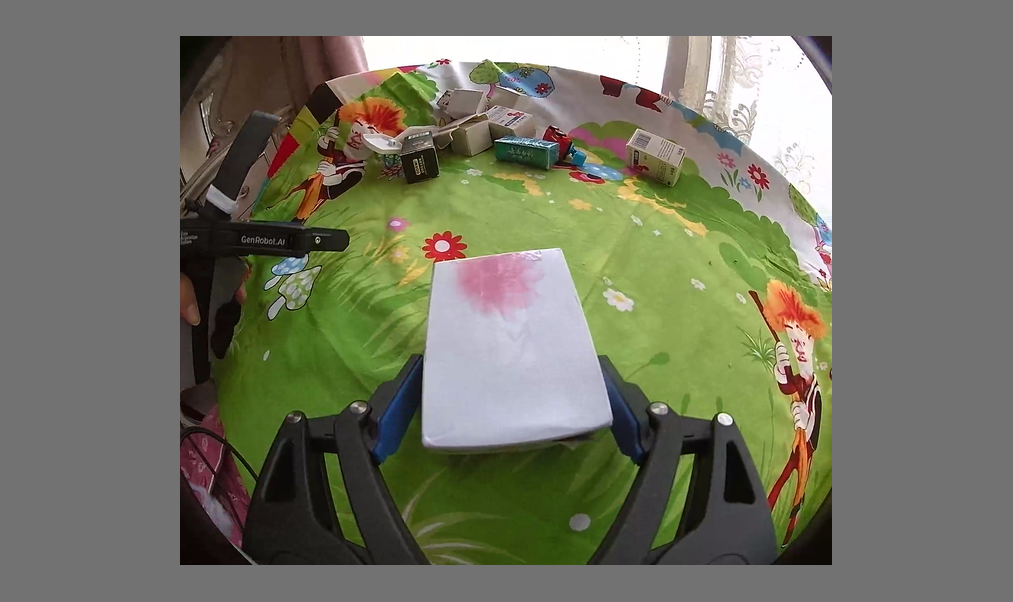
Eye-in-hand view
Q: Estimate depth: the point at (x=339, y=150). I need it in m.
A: 0.263
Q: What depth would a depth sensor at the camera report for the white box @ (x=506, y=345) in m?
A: 0.094
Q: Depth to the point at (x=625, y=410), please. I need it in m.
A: 0.074
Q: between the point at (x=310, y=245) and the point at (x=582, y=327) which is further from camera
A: point at (x=310, y=245)
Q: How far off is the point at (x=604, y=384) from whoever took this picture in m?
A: 0.083
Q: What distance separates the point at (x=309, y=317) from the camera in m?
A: 0.141
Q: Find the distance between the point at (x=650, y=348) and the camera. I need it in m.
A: 0.124
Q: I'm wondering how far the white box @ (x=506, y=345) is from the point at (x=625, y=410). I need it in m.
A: 0.051
